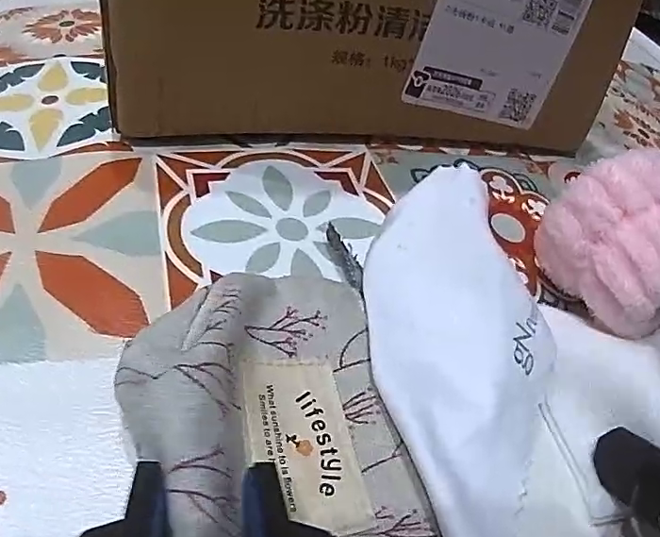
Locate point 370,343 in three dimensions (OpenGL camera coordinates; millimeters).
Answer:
(11, -20, -158)

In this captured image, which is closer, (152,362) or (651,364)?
(152,362)

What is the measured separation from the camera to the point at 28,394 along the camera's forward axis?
0.444 ft

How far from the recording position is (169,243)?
0.185 meters

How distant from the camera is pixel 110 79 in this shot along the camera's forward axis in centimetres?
19.7

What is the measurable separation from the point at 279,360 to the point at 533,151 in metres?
0.198

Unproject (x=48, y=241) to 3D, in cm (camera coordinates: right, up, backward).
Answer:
(-9.2, 1.1, -17.5)

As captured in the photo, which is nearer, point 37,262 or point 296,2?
point 37,262

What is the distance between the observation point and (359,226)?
0.210 metres

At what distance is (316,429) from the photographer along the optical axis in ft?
0.454

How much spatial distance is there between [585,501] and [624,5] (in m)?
0.210

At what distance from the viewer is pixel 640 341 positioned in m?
0.182

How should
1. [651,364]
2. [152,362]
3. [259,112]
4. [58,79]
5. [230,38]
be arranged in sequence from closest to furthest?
[152,362]
[651,364]
[230,38]
[259,112]
[58,79]

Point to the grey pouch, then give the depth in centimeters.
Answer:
[259, 392], 14.1 centimeters

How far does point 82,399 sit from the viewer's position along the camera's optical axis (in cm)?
13.9

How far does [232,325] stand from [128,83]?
4.37 inches

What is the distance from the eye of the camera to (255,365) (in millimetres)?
145

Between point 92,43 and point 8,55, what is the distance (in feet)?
0.156
